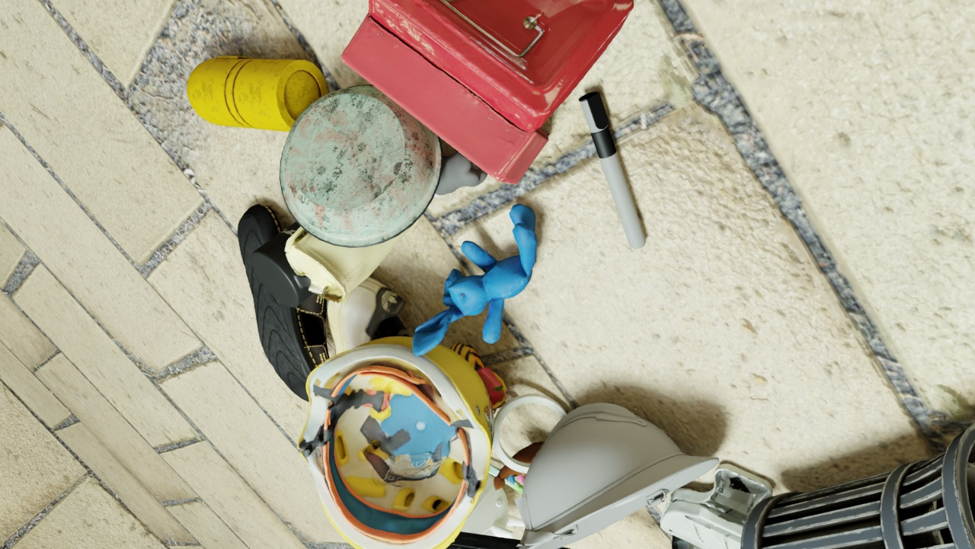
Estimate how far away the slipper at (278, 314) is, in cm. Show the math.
Edge pixels: (261, 204), (305, 400)
Real span parallel to the image plane: about 25.8 cm
Span in the image = sqrt((305 - 261)^2 + (400 - 204)^2) = 201 px
Focal length: about 700 px
Distance = focal length * real span / span in the image = 700 * 25.8 / 201 = 89.9 cm
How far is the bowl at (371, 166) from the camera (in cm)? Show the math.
Edge pixels: (279, 165), (442, 164)
Real span parallel to the image plane: about 14.7 cm
Span in the image = sqrt((442 - 279)^2 + (165 - 164)^2) = 163 px
Distance = focal length * real span / span in the image = 700 * 14.7 / 163 = 63.1 cm
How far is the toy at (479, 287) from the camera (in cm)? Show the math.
Edge pixels: (515, 204), (438, 344)
Real span parallel to the image plane: about 15.8 cm
Span in the image = sqrt((515 - 438)^2 + (344 - 204)^2) = 160 px
Distance = focal length * real span / span in the image = 700 * 15.8 / 160 = 69.1 cm
